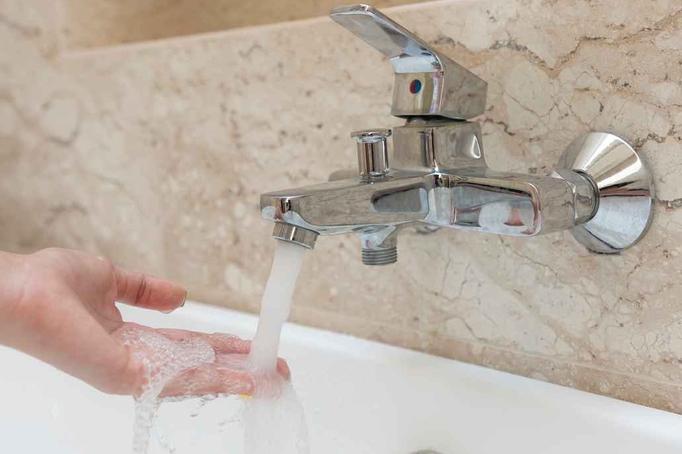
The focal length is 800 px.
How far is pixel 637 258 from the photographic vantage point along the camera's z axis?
2.04ft

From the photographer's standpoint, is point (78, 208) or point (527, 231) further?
point (78, 208)

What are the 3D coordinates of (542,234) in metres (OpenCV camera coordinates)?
(0.16, 0.01, 0.61)

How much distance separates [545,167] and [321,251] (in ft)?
0.93

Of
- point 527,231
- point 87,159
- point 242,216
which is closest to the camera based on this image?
point 527,231

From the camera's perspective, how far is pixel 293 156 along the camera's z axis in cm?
86

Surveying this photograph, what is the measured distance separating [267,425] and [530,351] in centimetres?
24

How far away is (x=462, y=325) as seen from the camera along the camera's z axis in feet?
2.43

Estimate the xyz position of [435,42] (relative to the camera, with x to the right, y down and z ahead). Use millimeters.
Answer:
(86, -168, 718)

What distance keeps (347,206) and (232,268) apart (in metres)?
0.41

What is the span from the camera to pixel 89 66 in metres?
1.07

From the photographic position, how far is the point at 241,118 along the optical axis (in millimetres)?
906

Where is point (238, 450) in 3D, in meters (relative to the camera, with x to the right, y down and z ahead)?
(-0.10, 0.22, 0.80)

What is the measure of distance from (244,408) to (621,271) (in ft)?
1.05

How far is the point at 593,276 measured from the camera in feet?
2.13

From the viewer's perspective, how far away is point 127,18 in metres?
1.14

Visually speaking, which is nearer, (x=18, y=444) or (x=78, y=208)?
(x=18, y=444)

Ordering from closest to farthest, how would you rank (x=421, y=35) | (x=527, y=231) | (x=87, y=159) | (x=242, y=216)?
(x=527, y=231)
(x=421, y=35)
(x=242, y=216)
(x=87, y=159)

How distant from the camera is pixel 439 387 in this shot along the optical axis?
714 millimetres

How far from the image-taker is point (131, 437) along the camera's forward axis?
34.7 inches

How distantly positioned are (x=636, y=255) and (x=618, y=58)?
0.15 meters

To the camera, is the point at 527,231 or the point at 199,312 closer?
the point at 527,231

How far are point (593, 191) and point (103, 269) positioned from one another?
1.30 ft
